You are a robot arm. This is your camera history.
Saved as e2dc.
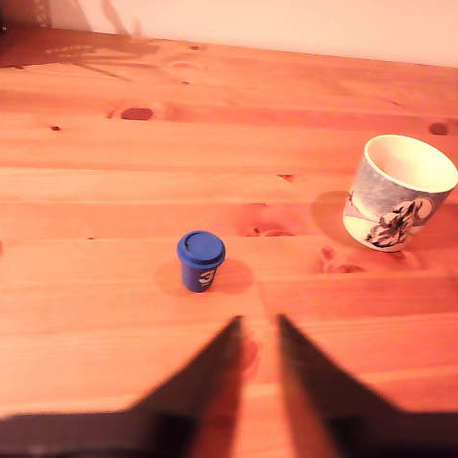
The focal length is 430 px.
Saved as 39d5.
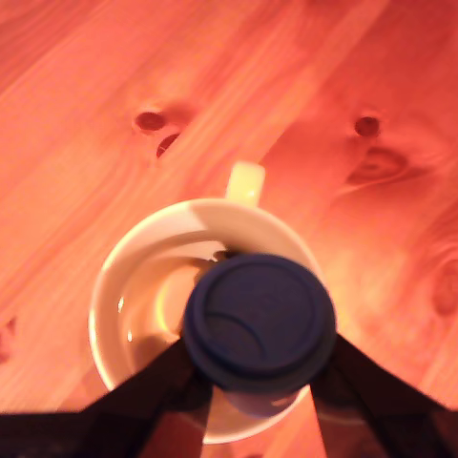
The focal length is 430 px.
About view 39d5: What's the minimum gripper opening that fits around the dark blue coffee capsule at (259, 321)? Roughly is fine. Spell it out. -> three centimetres
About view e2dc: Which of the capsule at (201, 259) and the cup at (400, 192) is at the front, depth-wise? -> the capsule
